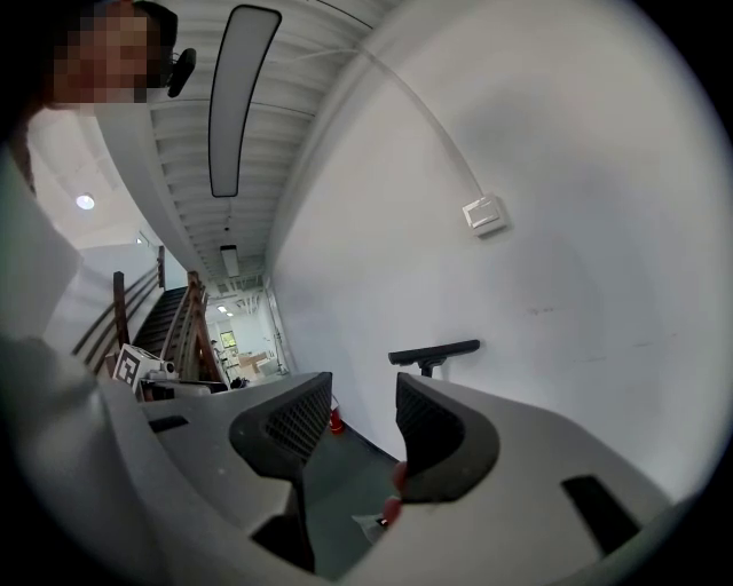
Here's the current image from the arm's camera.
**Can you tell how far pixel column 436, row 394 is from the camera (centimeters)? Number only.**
6.9

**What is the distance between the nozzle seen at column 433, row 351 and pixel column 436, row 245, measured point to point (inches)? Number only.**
12.6

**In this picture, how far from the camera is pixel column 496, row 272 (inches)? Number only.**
15.5

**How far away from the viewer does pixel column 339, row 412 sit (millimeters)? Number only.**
1584

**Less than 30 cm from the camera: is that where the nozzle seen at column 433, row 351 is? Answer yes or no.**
No

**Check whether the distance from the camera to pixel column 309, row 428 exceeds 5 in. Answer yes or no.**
No

